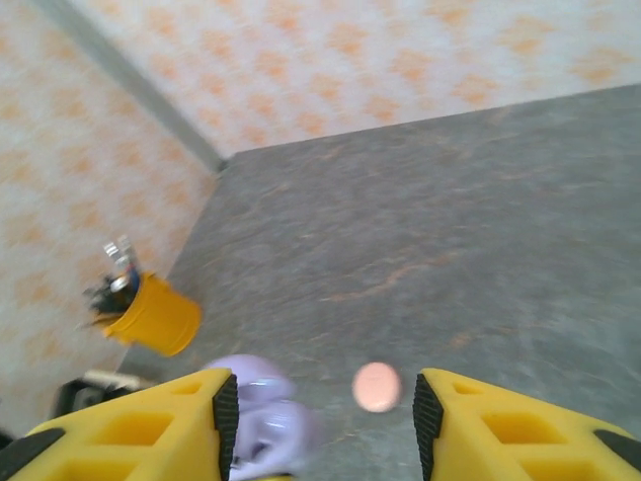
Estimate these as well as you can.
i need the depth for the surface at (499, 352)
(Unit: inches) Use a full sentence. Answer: The estimated depth of the surface at (499, 352) from the camera is 14.9 inches.
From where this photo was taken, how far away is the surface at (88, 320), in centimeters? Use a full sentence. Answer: From the viewpoint of this photo, the surface at (88, 320) is 69.9 centimeters away.
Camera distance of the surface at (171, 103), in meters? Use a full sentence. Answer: The estimated depth of the surface at (171, 103) from the camera is 0.798 meters.
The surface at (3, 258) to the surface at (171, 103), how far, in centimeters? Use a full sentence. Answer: In the real scene, the surface at (3, 258) and the surface at (171, 103) are separated by 40.5 centimeters, point to point.
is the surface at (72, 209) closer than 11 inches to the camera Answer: No
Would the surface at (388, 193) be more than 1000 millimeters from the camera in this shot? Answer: No
